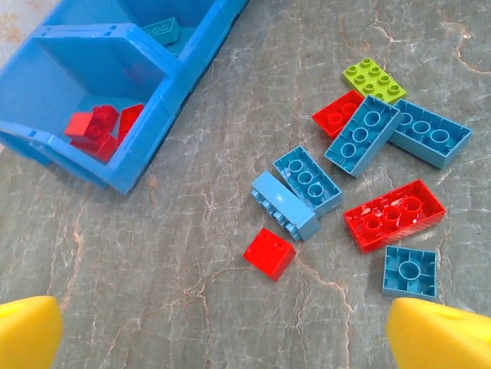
After rotating the image 180 degrees, does the light blue brick at <281, 204> appear to the left of the yellow-green brick at <369, 80>? no
To drag the yellow-green brick at <369, 80> toward the centre of the photo, which way should it be pulled, right or left? left
If paint floods the photo upward from the bottom, does the light blue brick at <281, 204> stay clear of it longer than the yellow-green brick at <369, 80>? no
